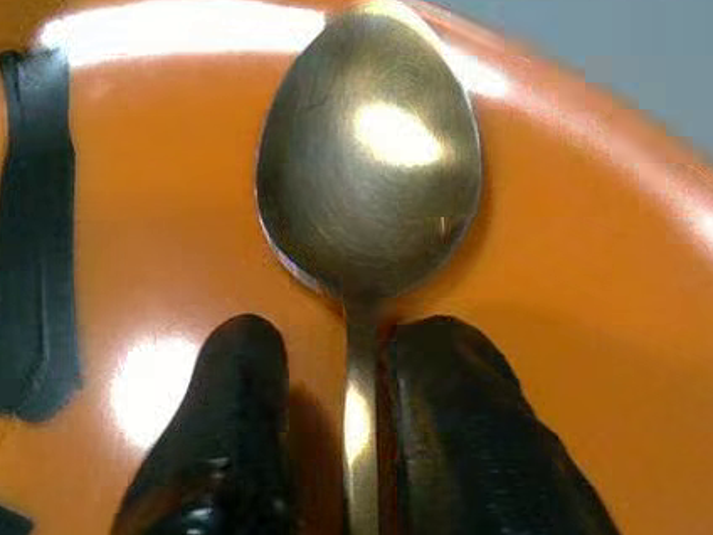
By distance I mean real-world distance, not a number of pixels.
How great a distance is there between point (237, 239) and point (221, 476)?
6.2 cm

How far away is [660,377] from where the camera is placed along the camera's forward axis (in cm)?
10.6

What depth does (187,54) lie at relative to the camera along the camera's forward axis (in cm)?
13.5

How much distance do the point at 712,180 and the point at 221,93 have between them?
0.287 feet

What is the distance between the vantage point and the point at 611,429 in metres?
0.104

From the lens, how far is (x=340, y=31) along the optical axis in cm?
12.2

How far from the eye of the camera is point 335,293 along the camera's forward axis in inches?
4.22

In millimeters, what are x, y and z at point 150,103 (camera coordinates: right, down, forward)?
(-41, -33, 134)

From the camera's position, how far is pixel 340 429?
10.1 cm

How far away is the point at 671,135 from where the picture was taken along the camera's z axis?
124 millimetres

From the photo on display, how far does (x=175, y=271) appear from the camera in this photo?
11.9 centimetres

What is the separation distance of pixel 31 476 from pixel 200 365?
42 millimetres

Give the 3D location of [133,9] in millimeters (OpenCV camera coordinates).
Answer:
(-46, -53, 138)

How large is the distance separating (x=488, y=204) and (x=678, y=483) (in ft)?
0.162

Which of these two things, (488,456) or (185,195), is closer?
(488,456)

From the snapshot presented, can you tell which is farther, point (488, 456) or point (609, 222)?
point (609, 222)

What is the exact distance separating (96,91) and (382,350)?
8.2 centimetres

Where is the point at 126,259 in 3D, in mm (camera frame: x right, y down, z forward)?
(-42, -1, 120)

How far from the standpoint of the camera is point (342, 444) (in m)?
0.098

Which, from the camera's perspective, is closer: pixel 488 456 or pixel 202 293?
pixel 488 456
